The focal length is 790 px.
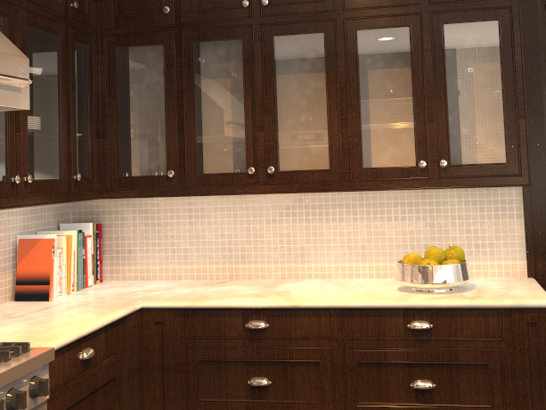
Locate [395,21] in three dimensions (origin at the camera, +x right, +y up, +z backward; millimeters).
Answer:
(554, 822, -3470)

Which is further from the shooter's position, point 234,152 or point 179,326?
point 234,152

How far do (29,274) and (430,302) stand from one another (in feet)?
5.72

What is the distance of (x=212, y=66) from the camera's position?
12.0 ft

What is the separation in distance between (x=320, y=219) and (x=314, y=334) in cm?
74

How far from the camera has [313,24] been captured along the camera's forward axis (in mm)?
3546

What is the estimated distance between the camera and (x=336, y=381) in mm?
3301

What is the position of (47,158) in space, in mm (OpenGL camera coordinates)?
(-943, 197, -3296)

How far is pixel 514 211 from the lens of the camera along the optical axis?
146 inches

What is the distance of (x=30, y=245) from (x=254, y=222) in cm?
107

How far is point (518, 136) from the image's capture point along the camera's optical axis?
339cm

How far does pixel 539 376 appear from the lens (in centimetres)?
314

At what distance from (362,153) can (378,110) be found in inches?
8.2

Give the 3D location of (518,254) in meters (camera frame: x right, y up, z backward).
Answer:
(1.15, -0.23, -3.71)

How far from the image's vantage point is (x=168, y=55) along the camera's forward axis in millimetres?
3695

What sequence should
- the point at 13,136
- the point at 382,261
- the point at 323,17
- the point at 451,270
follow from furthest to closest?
the point at 382,261 > the point at 323,17 > the point at 451,270 > the point at 13,136

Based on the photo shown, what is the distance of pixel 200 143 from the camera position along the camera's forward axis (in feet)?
12.1

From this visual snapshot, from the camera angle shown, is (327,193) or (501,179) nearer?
(501,179)

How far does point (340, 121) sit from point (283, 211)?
2.01ft

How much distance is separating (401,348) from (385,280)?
1.92 feet

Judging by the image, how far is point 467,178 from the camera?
136 inches

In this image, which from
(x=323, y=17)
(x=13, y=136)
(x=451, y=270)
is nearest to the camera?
(x=13, y=136)

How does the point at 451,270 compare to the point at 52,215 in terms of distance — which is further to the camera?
the point at 52,215
